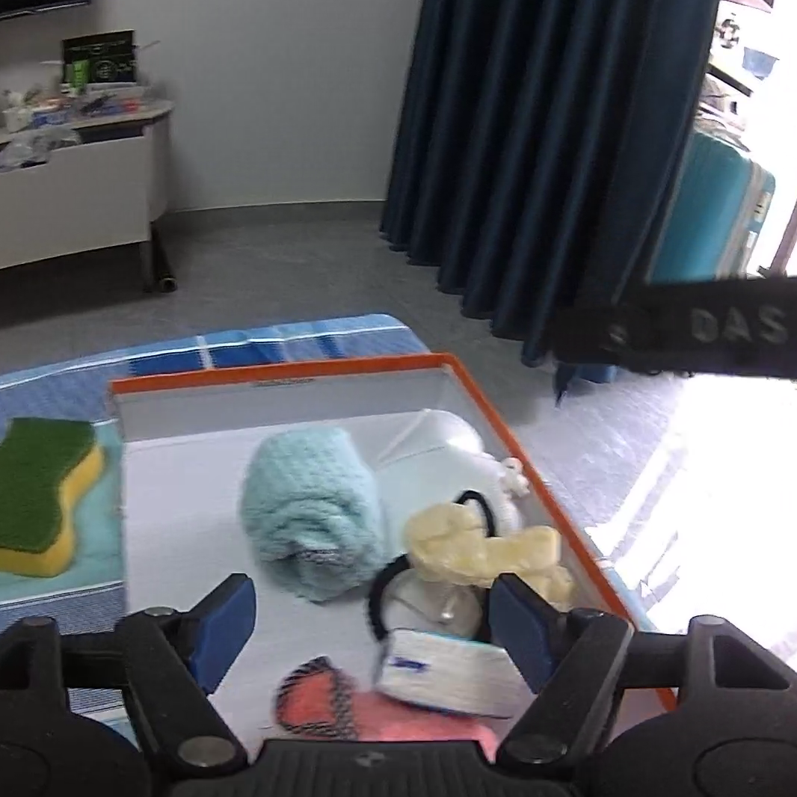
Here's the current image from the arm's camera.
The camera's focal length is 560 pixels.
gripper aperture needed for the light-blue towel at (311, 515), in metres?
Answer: ~0.064 metres
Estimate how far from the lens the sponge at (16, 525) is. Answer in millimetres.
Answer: ~252 millimetres
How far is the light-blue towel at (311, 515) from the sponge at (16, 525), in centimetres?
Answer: ~16.3 centimetres
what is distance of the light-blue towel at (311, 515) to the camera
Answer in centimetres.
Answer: ~24.3 centimetres
